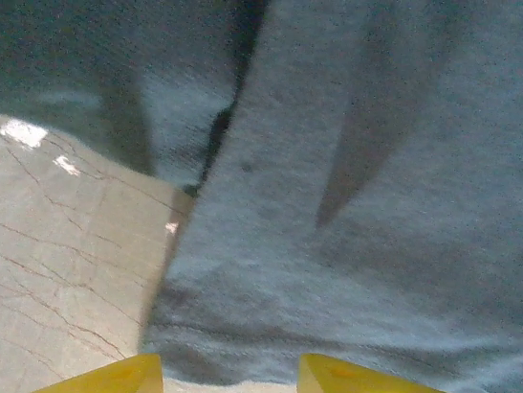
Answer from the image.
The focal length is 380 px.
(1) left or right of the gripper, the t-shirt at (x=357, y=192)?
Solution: right
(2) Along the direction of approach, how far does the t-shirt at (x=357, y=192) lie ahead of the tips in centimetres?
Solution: 2.0 centimetres
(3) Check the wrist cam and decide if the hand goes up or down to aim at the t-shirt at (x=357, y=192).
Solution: up
